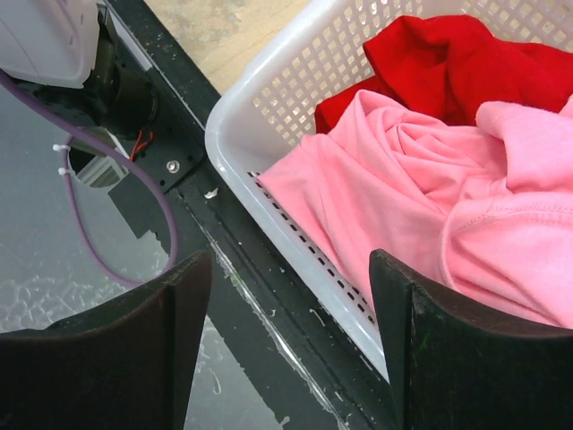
The spot at (292,133) appears at a camera distance of 31.7 cm.
The distance from the camera to the spot at (363,283) is 23.5 cm.
The spot at (326,111) appears at a camera distance of 29.9 cm.
